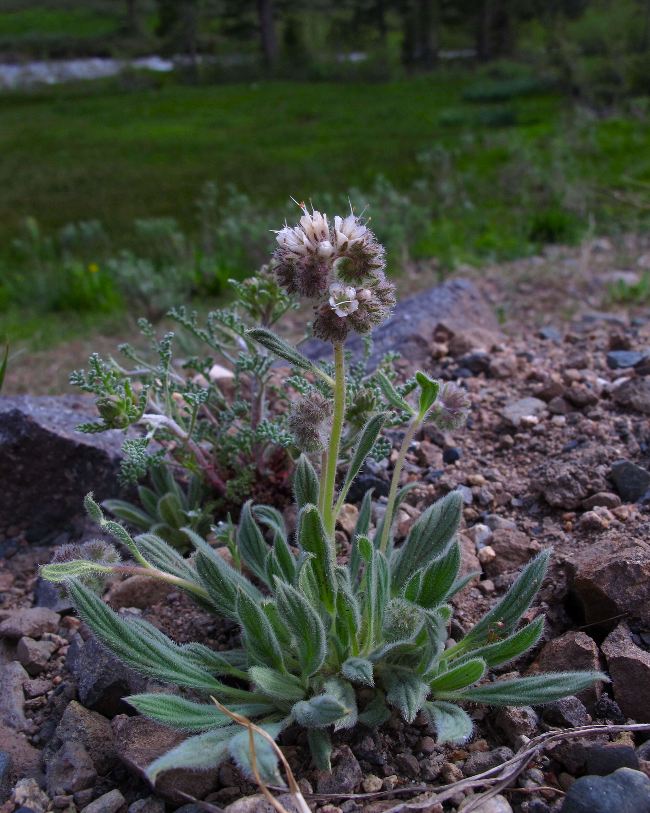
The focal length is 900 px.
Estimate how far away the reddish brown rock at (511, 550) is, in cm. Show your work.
Edge pixels: (491, 547), (540, 547)
True size ≈ 2.0 cm
Size in the image = 540 − 491 = 49 px
Distance from the camera = focal length × true size / size in the image = 900 × 2.0 / 49 = 36.7 cm
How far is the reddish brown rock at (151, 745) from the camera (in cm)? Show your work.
Edge pixels: (126, 720), (205, 795)
True size ≈ 3.6 cm
Size in the image = √((205 − 126)² + (795 − 720)²) = 109 px
Distance from the camera = focal length × true size / size in the image = 900 × 3.6 / 109 = 29.7 cm
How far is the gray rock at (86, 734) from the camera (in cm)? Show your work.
Edge pixels: (55, 728), (117, 761)
True size ≈ 2.4 cm
Size in the image = √((117 − 55)² + (761 − 728)²) = 70 px
Distance from the camera = focal length × true size / size in the image = 900 × 2.4 / 70 = 30.9 cm
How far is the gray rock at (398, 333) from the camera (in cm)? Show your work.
Edge pixels: (300, 348), (495, 314)
True size ≈ 13.3 cm
Size in the image = √((495 − 300)² + (348 − 314)²) = 198 px
Distance from the camera = focal length × true size / size in the image = 900 × 13.3 / 198 = 60.5 cm
